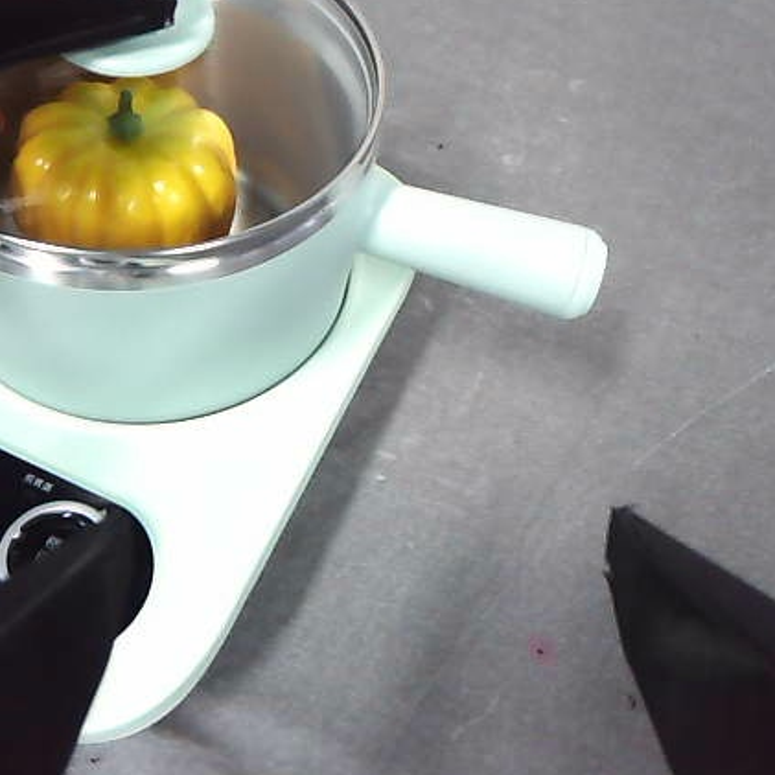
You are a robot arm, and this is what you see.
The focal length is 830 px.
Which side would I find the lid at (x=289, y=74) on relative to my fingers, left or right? left
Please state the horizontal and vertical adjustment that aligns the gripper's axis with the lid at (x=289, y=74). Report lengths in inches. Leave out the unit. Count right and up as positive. [-1.1, 2.1]
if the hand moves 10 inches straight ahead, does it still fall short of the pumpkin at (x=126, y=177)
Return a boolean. false
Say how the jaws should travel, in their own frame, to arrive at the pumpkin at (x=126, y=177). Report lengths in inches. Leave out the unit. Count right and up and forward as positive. [-3.2, 0.9, 7.0]
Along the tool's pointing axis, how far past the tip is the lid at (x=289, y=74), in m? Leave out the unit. 0.208
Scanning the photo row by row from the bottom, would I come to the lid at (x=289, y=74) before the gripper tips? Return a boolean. false
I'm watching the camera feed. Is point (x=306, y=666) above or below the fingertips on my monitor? below
